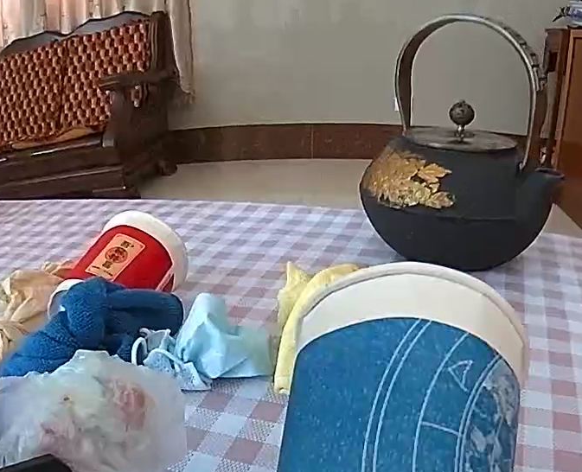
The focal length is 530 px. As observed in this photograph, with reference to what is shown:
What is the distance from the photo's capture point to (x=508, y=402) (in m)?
0.110

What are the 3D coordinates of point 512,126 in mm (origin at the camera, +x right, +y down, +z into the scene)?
(1067, -598, 2480)

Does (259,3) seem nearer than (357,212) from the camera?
No

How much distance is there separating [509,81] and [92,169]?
6.319 feet

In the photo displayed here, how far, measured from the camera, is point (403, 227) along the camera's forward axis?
0.369 m

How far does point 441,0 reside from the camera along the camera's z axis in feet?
7.612

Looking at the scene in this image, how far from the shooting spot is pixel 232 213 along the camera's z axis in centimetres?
54.2

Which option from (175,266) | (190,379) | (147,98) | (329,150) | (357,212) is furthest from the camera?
(329,150)

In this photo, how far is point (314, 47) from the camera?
2.496 meters

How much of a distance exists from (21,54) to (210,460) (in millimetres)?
2939

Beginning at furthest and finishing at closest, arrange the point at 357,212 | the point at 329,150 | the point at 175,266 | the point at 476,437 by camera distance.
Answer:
the point at 329,150
the point at 357,212
the point at 175,266
the point at 476,437

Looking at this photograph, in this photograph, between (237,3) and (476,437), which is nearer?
(476,437)

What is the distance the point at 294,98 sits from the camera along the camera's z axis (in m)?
2.602

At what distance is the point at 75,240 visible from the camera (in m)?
0.516

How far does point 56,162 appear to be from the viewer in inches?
81.75

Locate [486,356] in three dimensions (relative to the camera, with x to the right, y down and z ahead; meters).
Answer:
(0.044, 0.026, 0.112)

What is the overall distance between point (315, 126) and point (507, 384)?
8.500ft

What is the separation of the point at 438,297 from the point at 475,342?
0.014 metres

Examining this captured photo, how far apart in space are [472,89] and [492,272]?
232.2 centimetres

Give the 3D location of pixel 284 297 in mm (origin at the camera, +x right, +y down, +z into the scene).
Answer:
(-4, 33, 284)

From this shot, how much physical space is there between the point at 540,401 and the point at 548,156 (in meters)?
2.182

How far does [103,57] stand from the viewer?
244.3 cm
